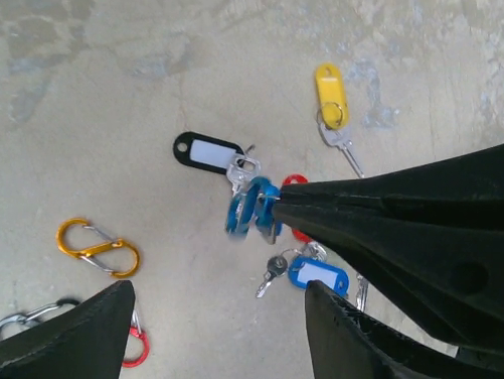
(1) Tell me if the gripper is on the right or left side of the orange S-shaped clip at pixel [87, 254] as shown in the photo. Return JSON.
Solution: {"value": "right"}
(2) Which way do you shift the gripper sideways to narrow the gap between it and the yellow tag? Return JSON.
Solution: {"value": "right"}
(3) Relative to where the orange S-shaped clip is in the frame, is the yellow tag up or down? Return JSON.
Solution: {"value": "up"}
